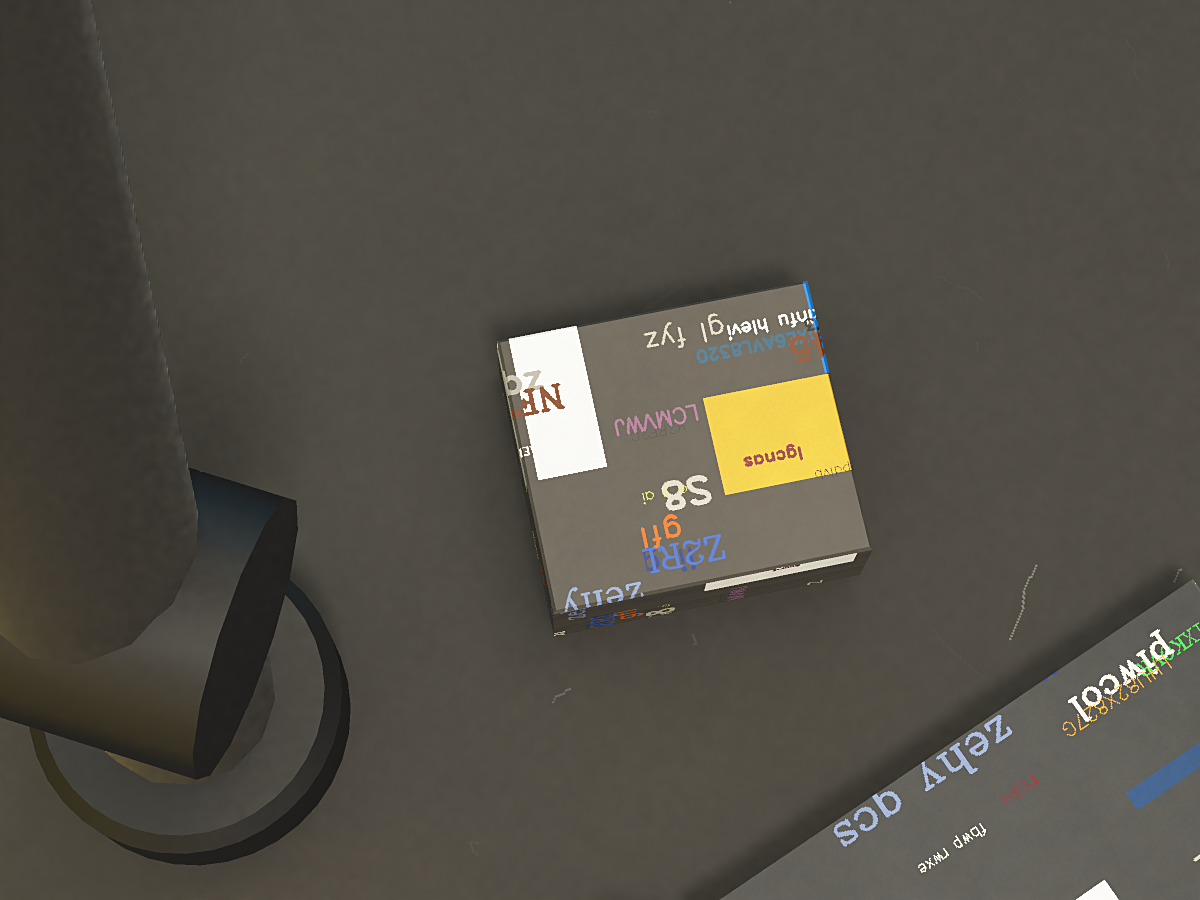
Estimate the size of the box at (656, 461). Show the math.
Physical span ≈ 8.4 cm
Opposite edges: (523, 489), (841, 424)
Apparent span = √((841 - 523)² + (489 - 424)²) = 325 px
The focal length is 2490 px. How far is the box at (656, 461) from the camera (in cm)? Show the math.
Depth = focal length · physical span / apparent span = 2490 · 8.4 / 325 = 64.4 cm
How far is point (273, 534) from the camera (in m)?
0.494
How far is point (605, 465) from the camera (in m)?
0.639
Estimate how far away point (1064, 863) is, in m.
0.624
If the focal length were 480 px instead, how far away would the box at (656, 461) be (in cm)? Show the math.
Depth = focal length · physical span / apparent span = 480 · 8.4 / 325 = 12.4 cm
